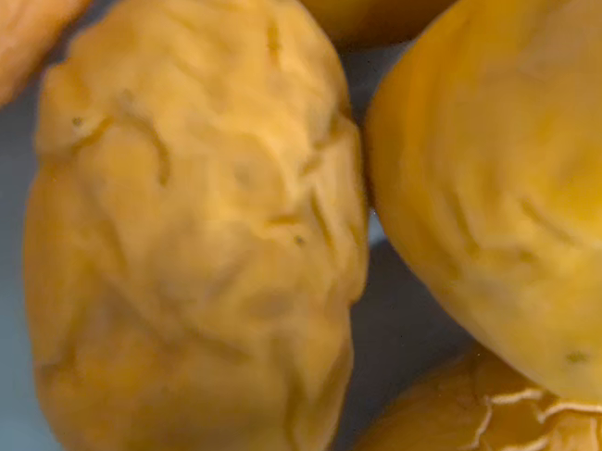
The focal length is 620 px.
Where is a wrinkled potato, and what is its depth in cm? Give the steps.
Pixel: (199, 213)
Edge pixels: (25, 243), (363, 279)
Apparent size = √((363 − 25)² + (279 − 243)²) = 340 px
True size ≈ 5.1 cm
Distance = focal length × true size ÷ apparent size = 620 × 5.1 ÷ 340 = 9.3 cm
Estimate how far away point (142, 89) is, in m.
0.09
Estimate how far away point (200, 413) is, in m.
0.09
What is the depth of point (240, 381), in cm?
8.8
